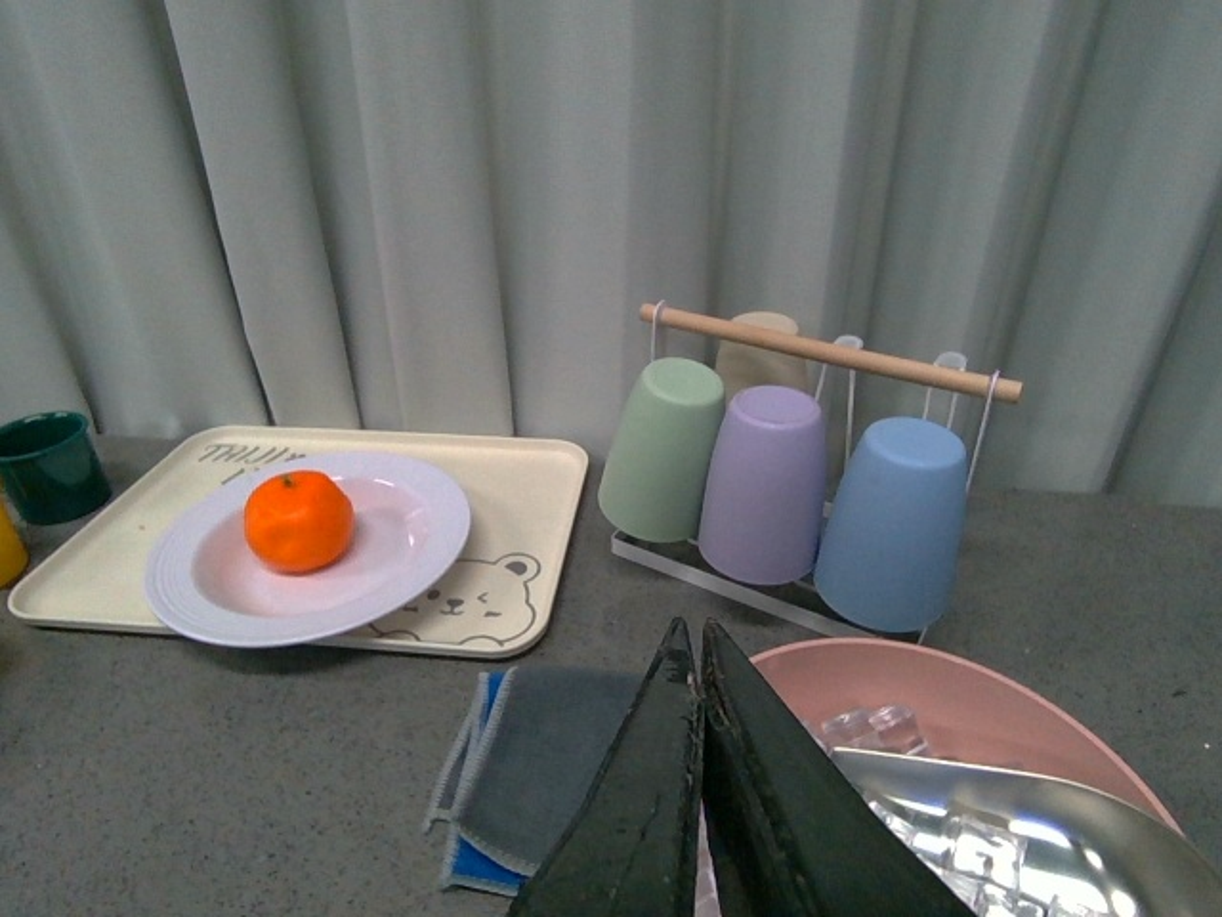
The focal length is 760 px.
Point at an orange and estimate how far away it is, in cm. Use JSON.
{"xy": [298, 520], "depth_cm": 52.8}
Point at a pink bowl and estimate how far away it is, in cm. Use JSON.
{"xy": [978, 717], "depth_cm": 35.0}
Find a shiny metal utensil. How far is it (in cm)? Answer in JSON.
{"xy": [1089, 839], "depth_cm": 28.3}
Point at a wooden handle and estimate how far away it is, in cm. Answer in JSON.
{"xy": [881, 363], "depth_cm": 47.2}
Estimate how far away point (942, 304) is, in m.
0.603
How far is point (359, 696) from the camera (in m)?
0.462
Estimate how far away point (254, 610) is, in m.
0.514
